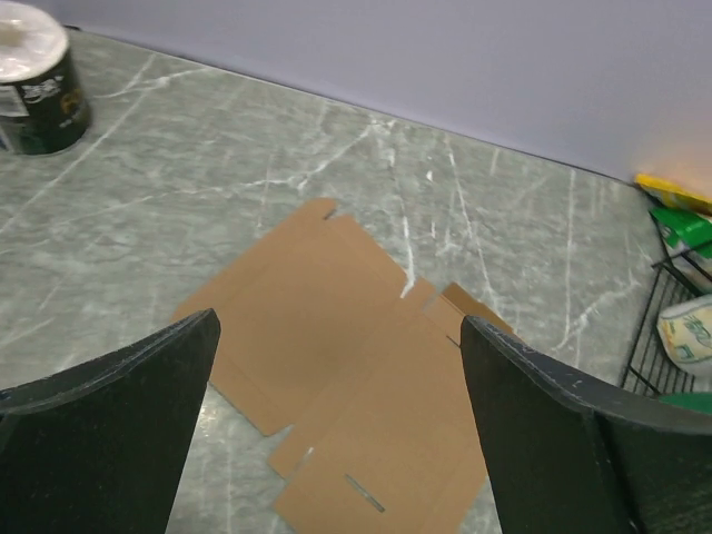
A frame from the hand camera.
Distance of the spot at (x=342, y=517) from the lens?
407 mm.

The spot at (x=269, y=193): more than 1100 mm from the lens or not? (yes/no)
No.

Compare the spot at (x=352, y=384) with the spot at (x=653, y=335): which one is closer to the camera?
The spot at (x=352, y=384).

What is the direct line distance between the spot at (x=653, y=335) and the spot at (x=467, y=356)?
641 mm.

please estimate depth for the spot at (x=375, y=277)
523 mm.

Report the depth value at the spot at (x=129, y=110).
508 mm.

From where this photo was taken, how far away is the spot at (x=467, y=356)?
138 mm.

